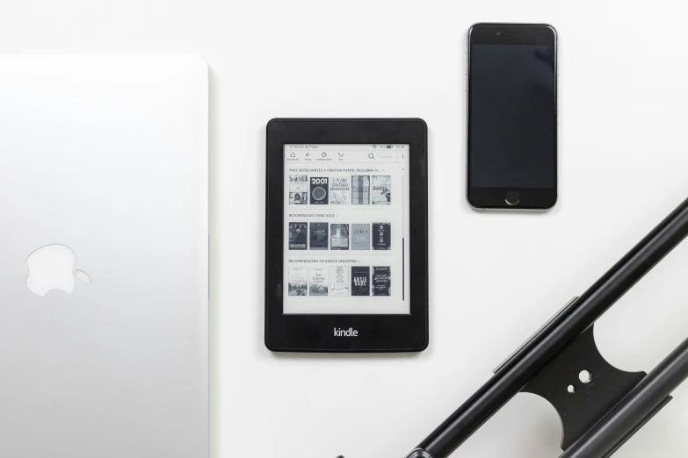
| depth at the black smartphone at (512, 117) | 48 centimeters |
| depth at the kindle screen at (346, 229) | 48 centimeters |
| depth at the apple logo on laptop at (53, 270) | 47 centimeters |
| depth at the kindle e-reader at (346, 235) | 48 centimeters |
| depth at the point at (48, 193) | 47 centimeters |
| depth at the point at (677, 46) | 49 centimeters |
